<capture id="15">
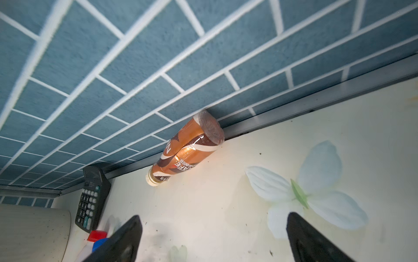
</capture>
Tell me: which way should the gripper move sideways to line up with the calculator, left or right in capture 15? left
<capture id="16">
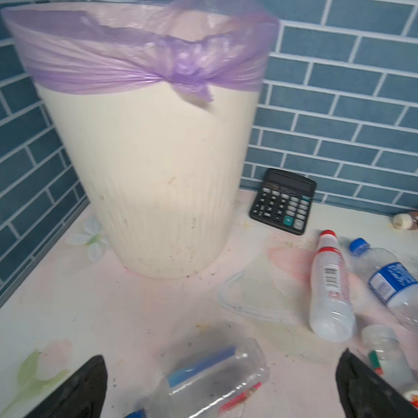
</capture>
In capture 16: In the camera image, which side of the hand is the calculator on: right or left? right
